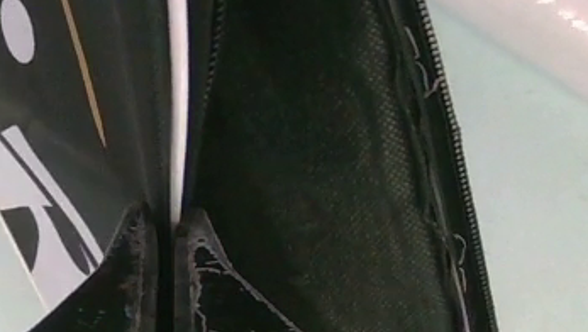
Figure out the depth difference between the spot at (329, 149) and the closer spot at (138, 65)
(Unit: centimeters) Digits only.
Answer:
3.5
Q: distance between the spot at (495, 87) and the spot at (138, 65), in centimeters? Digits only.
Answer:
28.2
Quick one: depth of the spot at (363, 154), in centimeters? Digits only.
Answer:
16.4
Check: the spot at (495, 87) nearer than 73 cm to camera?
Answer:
Yes.
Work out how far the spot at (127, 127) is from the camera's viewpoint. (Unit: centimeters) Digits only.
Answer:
13.8
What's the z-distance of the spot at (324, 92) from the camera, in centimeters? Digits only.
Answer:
15.9
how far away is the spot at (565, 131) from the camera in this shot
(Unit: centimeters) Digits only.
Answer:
38.0
